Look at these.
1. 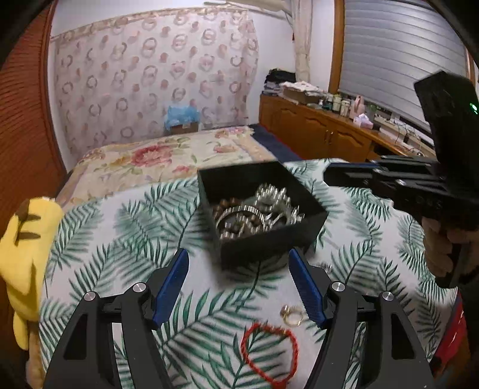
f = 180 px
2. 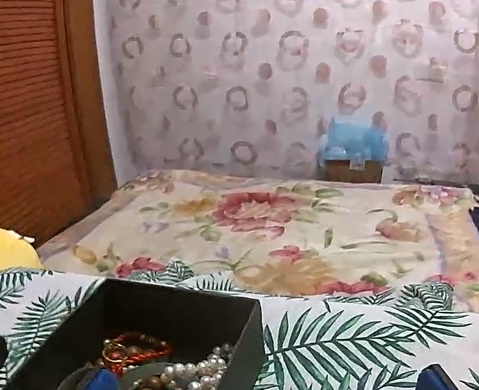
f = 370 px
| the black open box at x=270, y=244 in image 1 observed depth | 7.3 inches |
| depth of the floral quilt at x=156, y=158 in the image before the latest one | 38.7 inches |
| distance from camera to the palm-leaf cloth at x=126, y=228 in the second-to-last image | 9.0 inches |
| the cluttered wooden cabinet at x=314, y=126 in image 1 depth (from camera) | 57.0 inches |
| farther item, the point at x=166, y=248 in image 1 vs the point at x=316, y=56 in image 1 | The point at x=316, y=56 in image 1 |
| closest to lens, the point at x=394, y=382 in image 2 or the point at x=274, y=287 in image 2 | The point at x=394, y=382 in image 2 |
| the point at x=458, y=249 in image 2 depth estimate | 34.3 inches |
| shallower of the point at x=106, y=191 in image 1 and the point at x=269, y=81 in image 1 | The point at x=106, y=191 in image 1 |
